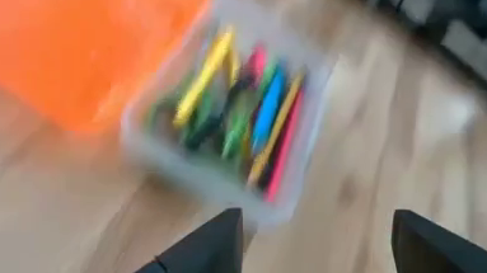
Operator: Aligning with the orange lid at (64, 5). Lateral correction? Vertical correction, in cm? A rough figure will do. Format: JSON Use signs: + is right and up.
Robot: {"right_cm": -18, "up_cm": 6}
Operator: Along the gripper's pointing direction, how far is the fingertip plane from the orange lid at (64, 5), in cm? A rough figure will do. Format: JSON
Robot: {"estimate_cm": 24}
